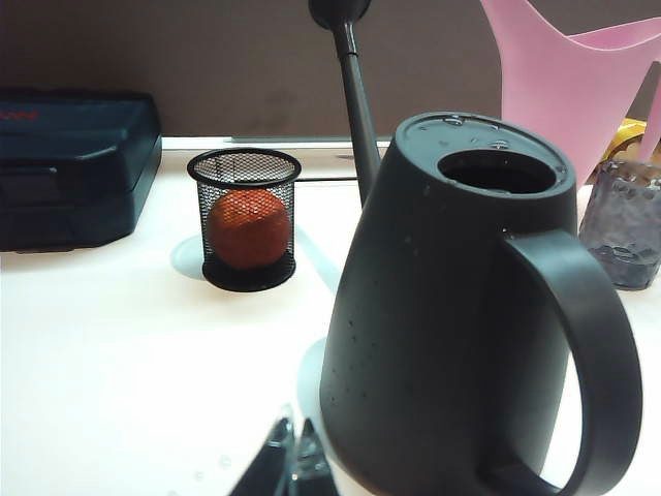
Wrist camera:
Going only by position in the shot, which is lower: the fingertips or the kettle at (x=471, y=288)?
The fingertips are lower in the shot.

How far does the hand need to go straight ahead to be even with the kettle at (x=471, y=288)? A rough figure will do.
4 inches ahead.

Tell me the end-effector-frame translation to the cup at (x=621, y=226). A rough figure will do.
Measured from the fingertips in gripper coordinates, the cup at (x=621, y=226) lies 10 inches right, 4 inches down and 12 inches forward.

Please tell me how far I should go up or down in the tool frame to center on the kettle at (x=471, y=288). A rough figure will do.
The up/down offset of the kettle at (x=471, y=288) from the tool axis, in gripper coordinates, is 1 inch down.

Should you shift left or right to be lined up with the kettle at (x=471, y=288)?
The answer is right.

